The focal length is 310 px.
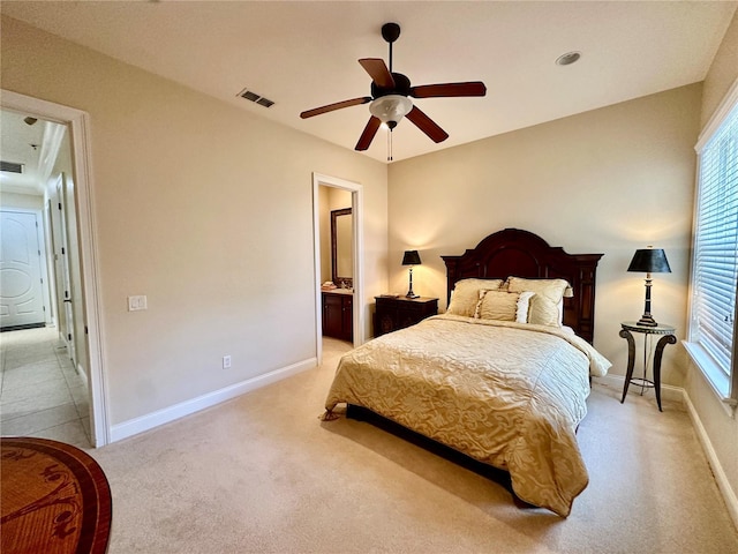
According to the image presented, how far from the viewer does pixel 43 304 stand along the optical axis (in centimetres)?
640

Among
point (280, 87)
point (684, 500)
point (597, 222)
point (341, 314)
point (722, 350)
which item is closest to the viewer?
point (684, 500)

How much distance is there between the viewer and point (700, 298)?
2.63 m

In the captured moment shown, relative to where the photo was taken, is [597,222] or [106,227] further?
[597,222]

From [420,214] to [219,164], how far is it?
9.15 feet

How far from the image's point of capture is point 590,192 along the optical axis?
10.9ft

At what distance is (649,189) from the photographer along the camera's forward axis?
118 inches

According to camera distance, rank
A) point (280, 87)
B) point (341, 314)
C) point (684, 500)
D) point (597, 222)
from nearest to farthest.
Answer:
point (684, 500), point (280, 87), point (597, 222), point (341, 314)

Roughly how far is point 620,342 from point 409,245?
2810 mm

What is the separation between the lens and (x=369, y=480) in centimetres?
194

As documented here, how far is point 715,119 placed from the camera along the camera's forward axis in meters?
2.20

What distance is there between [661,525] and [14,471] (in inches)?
105

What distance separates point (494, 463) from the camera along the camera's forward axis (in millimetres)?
1803

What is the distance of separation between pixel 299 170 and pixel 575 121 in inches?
122

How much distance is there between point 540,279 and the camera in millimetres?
3518

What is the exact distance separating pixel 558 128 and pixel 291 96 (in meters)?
2.90

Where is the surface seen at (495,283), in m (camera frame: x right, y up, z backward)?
(1.47, -0.07, -3.62)

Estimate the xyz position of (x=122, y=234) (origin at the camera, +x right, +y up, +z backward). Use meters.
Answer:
(-1.90, 0.32, -2.40)

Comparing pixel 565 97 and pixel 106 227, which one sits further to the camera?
pixel 565 97

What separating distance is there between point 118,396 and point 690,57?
512 cm

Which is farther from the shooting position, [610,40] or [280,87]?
[280,87]

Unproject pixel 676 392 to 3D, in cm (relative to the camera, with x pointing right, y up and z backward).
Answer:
(288, -108, -291)

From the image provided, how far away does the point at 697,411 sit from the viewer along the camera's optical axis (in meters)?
2.46
